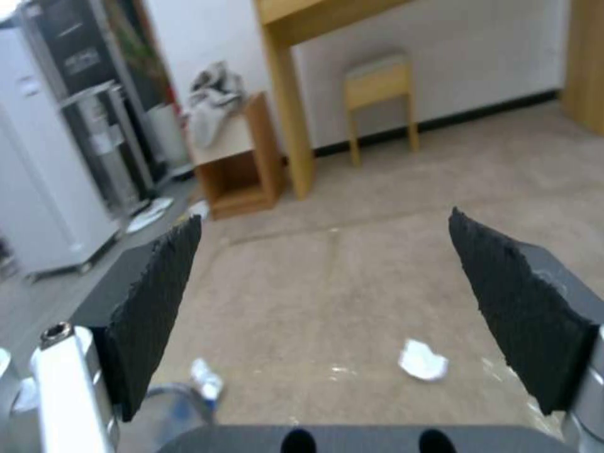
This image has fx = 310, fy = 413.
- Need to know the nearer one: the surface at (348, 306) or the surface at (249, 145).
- the surface at (348, 306)
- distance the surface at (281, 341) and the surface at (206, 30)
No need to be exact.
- 5 ft
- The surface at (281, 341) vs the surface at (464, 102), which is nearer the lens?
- the surface at (281, 341)
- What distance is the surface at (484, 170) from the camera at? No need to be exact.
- 4 ft
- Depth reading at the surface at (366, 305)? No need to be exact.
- 3 ft
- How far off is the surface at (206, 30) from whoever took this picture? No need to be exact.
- 6 ft
